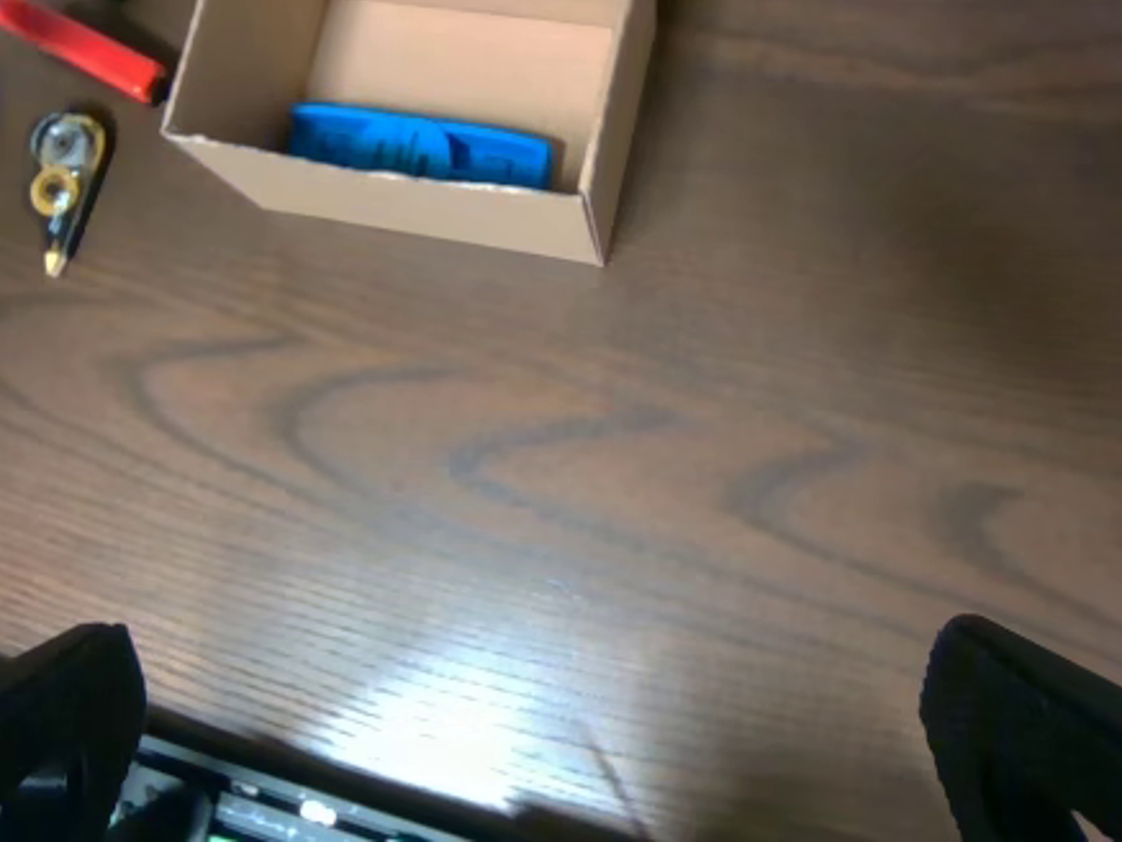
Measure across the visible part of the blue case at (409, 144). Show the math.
True size ≈ 14.0 cm
Endpoints: (293, 128), (553, 165)
Size in the image = sqrt((553 - 293)^2 + (165 - 128)^2) = 263 px
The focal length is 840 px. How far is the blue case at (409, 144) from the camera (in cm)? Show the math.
Depth = focal length * true size / size in the image = 840 * 14.0 / 263 = 44.7 cm
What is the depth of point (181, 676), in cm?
42.2
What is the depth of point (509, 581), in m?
0.403
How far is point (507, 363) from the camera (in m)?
0.421
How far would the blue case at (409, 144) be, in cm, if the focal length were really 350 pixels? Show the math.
Depth = focal length * true size / size in the image = 350 * 14.0 / 263 = 18.6 cm
